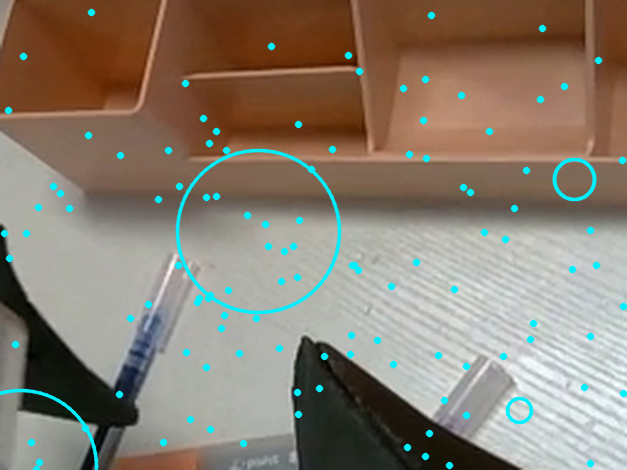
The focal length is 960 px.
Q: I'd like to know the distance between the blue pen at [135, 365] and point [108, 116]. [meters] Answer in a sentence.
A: Taking depth into account, the blue pen at [135, 365] and point [108, 116] are 0.118 meters apart.
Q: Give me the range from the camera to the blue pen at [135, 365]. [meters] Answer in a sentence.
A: The blue pen at [135, 365] has a depth from the camera of 0.431 meters.
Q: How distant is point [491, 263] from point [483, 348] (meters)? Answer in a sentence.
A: Measured point to point, point [483, 348] and point [491, 263] are 0.035 meters apart.
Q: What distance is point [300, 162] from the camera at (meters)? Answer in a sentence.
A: Judging by eye, point [300, 162] is 0.399 meters from the camera.
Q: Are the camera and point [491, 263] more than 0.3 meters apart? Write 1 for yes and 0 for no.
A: 1
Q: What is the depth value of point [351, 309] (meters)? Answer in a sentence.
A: The range from the camera to point [351, 309] is 0.411 meters.
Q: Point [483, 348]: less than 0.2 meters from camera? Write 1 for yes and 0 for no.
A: 0
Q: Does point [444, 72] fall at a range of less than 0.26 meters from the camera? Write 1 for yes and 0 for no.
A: 0
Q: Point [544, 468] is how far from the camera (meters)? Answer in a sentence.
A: The distance between the camera and point [544, 468] comes out to 0.365 meters.
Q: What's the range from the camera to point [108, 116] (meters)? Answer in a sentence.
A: Looking through the camera, point [108, 116] is about 0.382 meters away.
